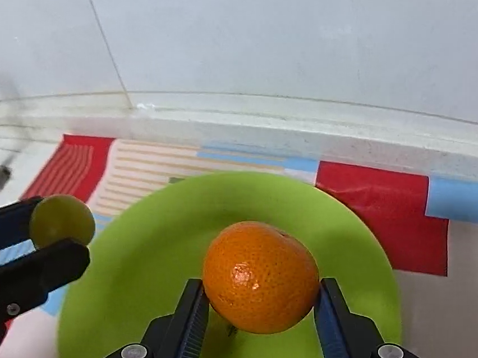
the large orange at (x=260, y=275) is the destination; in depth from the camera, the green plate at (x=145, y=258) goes closer
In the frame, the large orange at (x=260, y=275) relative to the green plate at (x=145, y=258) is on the right.
